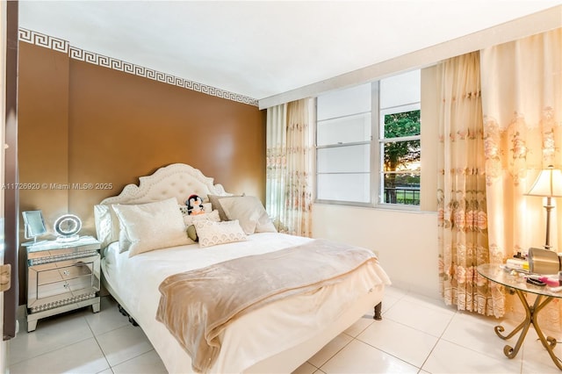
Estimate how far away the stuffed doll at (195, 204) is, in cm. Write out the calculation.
Opposite edges: (195, 194), (195, 215)
Physical span ≈ 24.6 cm
Span in the image = 215 − 194 = 21 px
Focal length ≈ 260 px
Distance from the camera = focal length × physical span ÷ span in the image = 260 × 24.6 ÷ 21 = 304.6 cm
